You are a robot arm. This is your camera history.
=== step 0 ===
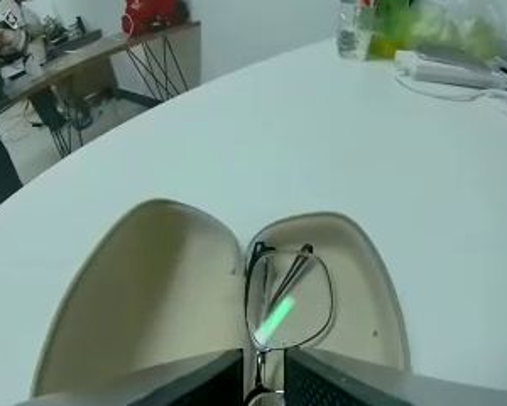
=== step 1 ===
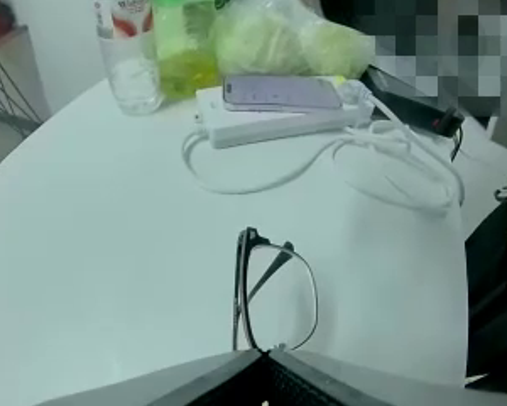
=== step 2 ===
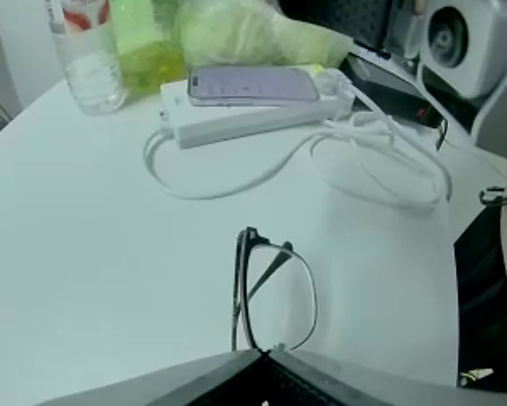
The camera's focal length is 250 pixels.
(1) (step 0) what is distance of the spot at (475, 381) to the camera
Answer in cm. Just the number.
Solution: 9.6
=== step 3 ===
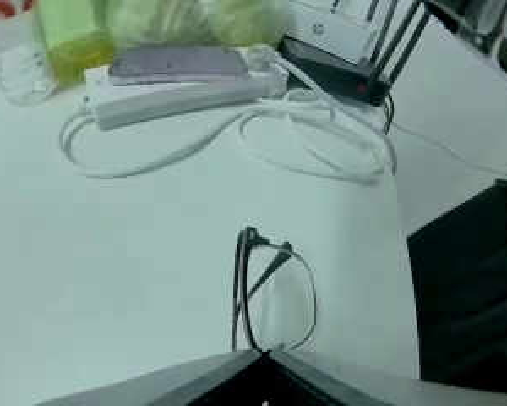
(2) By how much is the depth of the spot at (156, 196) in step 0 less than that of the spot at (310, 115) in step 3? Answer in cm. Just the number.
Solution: 7.7
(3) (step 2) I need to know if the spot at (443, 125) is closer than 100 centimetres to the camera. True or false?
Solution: true
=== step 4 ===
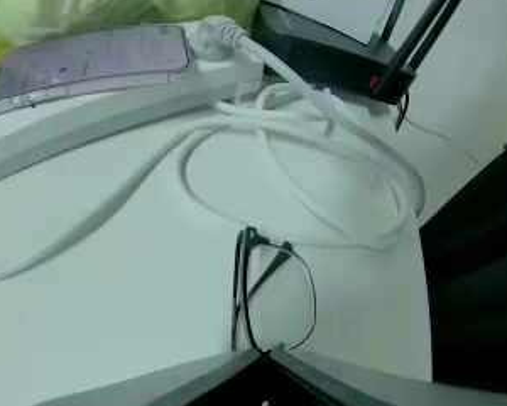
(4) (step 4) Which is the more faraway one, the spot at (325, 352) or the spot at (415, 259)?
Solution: spot at (415, 259)
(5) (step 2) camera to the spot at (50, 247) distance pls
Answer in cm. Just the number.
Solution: 19.1
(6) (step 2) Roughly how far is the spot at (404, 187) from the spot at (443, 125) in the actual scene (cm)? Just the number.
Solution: 29.2
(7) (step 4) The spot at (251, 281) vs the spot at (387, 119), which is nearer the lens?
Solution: spot at (251, 281)
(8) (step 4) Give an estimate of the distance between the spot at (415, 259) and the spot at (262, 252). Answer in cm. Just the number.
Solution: 11.9
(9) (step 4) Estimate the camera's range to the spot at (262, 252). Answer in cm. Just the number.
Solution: 14.8
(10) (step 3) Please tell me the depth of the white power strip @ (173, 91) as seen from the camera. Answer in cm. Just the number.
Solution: 25.1
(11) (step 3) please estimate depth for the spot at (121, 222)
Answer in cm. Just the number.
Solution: 18.2
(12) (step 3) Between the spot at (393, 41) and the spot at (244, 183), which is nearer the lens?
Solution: spot at (244, 183)
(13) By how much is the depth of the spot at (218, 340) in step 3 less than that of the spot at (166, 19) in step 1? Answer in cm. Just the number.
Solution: 12.6
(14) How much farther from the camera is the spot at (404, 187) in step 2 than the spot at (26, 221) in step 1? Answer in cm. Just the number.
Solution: 5.8
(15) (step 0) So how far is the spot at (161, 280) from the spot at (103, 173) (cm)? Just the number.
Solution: 18.5
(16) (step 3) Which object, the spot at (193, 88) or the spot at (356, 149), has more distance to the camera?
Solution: spot at (356, 149)
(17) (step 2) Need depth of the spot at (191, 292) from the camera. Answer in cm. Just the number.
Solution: 18.6
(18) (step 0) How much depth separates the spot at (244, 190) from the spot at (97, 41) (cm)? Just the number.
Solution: 99.7
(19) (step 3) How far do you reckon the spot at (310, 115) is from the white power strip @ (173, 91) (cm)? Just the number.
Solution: 16.1
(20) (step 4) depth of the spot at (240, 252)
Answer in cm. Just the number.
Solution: 14.5
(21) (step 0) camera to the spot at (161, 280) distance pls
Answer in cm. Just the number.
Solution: 14.4
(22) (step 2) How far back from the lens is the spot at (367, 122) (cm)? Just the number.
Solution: 33.0
